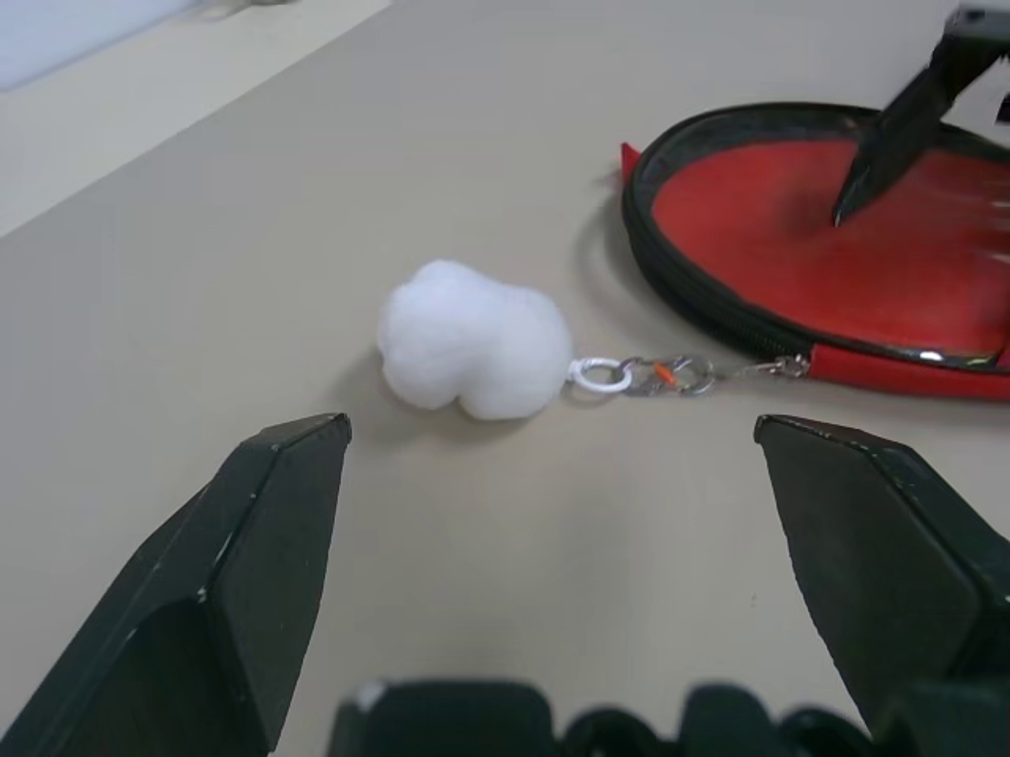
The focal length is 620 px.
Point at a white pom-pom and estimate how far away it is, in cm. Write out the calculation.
Pixel: (471, 338)
Edge pixels: (382, 316), (565, 377)
Size in pixels = sqrt((565 - 382)^2 + (377 - 316)^2) = 193 px
Real size: about 5.9 cm
Distance from the camera = focal length * real size / size in pixels = 620 * 5.9 / 193 = 19.0 cm
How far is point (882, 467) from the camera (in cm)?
7.2
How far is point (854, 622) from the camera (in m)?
0.075
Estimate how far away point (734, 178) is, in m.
0.275
